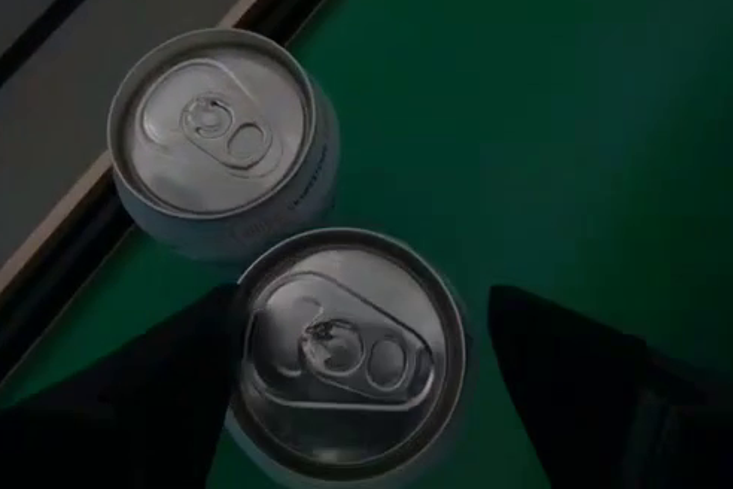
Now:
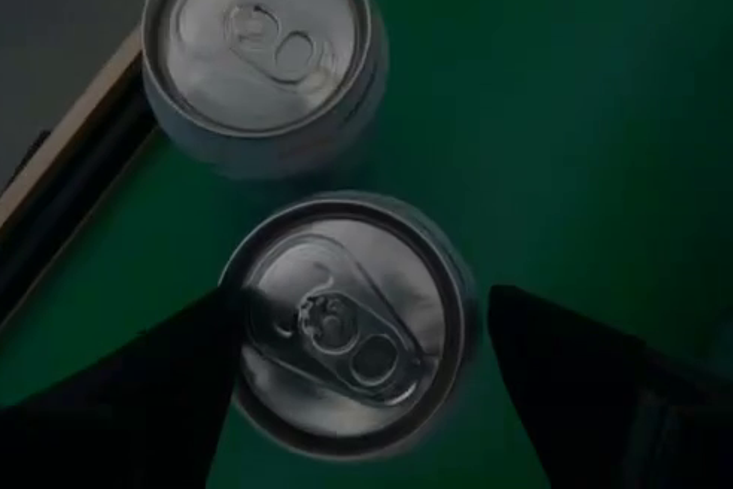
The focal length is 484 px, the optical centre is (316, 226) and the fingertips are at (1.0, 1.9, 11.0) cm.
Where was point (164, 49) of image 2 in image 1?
[130, 145]
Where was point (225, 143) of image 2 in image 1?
[186, 226]
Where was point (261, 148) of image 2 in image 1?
[219, 228]
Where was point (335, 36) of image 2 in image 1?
[285, 124]
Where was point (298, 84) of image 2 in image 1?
[250, 169]
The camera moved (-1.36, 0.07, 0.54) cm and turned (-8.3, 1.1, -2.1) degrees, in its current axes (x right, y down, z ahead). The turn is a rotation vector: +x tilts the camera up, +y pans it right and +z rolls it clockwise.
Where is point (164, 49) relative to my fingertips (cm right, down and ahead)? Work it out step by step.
Same point in image 1: (130, 145)
Lens distortion: small
Corrected for the turn = (130, 145) rotated by (8.3, -1.1, 2.1) degrees = (117, 62)
Parallax in x = 117 − 164 = -47 px
Pixels from centre = 117 − 316 = -199 px
Depth = (focal length × move right − pixels from centre × move ahead) ÷ parallax = (484 × (-1.36) − (-199) × 0.54) ÷ (-47) = (-658.24 − (-107.46)) ÷ (-47) = -550.78 ÷ (-47) = 11.7 cm
Right of the camera = (x − centre x) × depth ÷ focal length = (164 − 316) × 11.7 ÷ 484 = -3.7 cm
Down from the camera = (y − centre y) × depth ÷ focal length = (49 − 226) × 11.7 ÷ 484 = -4.3 cm
Offset = (right, down, depth) − fingertips = (-3.7, -4.3, 11.7) − (1.0, 1.9, 11.0) = (-4.7, -6.2, 0.7) cm
Would closing now pinch that exact spot? no
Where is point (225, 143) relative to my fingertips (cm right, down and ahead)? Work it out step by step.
Same point in image 1: (186, 226)
Lens distortion: small
Corrected for the turn = (186, 226) rotated by (8.3, -1.1, 2.1) degrees = (176, 150)
Parallax in x = 176 − 225 = -49 px
Pixels from centre = 176 − 316 = -140 px
Depth = (focal length × move right − pixels from centre × move ahead) ÷ parallax = (484 × (-1.36) − (-140) × 0.54) ÷ (-49) = (-658.24 − (-75.6)) ÷ (-49) = -582.64 ÷ (-49) = 11.9 cm
Right of the camera = (x − centre x) × depth ÷ focal length = (225 − 316) × 11.9 ÷ 484 = -2.2 cm
Down from the camera = (y − centre y) × depth ÷ focal length = (143 − 226) × 11.9 ÷ 484 = -2.0 cm
Offset = (right, down, depth) − fingertips = (-2.2, -2.0, 11.9) − (1.0, 1.9, 11.0) = (-3.2, -3.9, 0.9) cm
Would closing now pinch that exact spot? no
